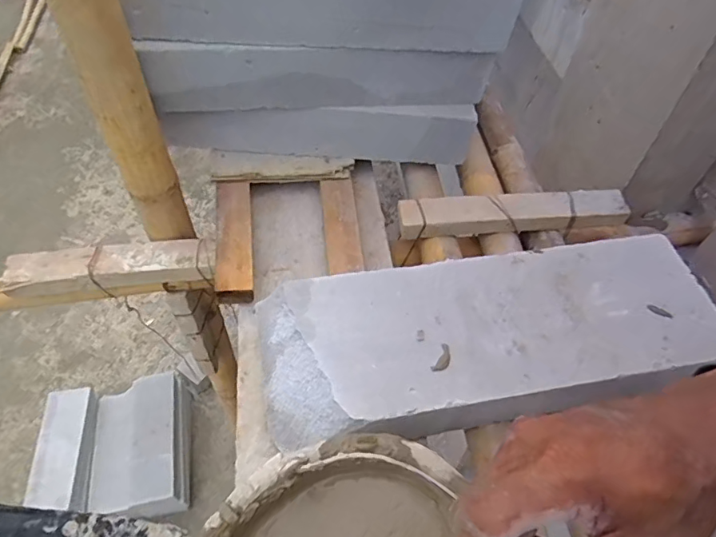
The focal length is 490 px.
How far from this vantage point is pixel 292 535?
1.455 ft

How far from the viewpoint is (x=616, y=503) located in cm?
19.7

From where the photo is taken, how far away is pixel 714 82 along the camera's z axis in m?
0.696

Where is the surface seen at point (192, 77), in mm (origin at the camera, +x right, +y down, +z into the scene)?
(-241, -279, 717)

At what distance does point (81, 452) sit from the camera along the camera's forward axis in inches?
95.66

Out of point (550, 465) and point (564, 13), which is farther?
point (564, 13)

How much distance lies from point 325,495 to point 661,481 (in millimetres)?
336

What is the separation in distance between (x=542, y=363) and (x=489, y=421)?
0.352ft

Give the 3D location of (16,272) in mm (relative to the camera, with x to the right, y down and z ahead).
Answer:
(-550, 7, 790)

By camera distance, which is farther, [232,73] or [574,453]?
[232,73]

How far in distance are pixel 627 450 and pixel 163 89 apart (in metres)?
0.736

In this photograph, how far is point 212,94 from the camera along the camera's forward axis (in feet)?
2.453

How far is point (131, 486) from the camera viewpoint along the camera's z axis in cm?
237.0

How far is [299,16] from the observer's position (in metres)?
0.688

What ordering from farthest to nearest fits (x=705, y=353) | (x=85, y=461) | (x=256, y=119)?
(x=85, y=461)
(x=256, y=119)
(x=705, y=353)

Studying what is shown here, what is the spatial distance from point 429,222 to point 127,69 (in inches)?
18.82

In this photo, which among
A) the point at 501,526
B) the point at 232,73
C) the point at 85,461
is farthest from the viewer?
the point at 85,461

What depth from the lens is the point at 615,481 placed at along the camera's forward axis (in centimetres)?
19.6

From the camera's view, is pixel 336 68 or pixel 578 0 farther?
pixel 578 0

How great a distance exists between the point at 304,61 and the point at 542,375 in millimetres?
554

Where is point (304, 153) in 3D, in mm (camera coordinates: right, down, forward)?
(-95, -201, 863)

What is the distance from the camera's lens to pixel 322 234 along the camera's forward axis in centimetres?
82.4

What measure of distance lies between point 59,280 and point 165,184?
240 mm
